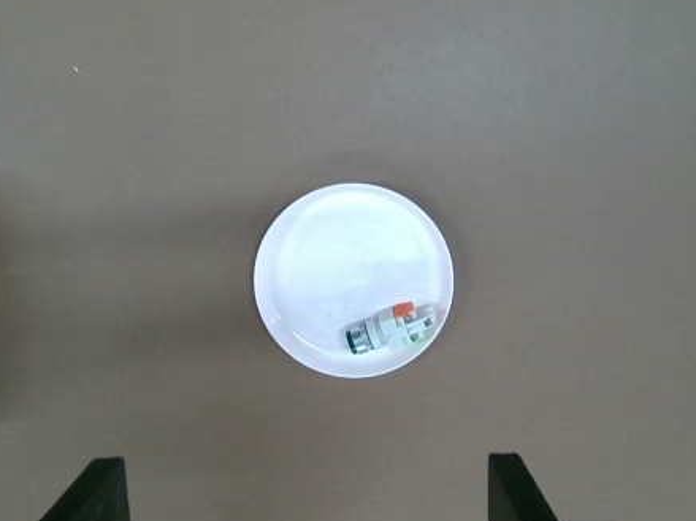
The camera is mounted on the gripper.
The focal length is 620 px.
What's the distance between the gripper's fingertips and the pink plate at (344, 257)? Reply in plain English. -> It's 41.5 centimetres.
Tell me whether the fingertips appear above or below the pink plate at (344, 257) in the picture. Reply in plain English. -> In the picture, the fingertips are below the pink plate at (344, 257).
